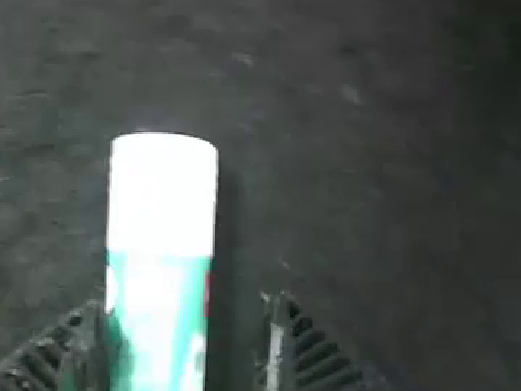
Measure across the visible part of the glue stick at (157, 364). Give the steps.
Real span ≈ 1.9 cm
Edges: (111, 361), (203, 367)
Apparent span = √((203 − 111)² + (367 − 361)²) = 92 px
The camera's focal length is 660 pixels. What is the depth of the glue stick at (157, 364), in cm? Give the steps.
Distance from the camera = focal length × real span ÷ apparent span = 660 × 1.9 ÷ 92 = 13.6 cm
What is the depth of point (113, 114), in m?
0.145
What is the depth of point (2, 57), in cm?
14.5
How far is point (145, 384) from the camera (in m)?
0.125
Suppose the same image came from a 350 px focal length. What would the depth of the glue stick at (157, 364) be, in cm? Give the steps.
Distance from the camera = focal length × real span ÷ apparent span = 350 × 1.9 ÷ 92 = 7.2 cm
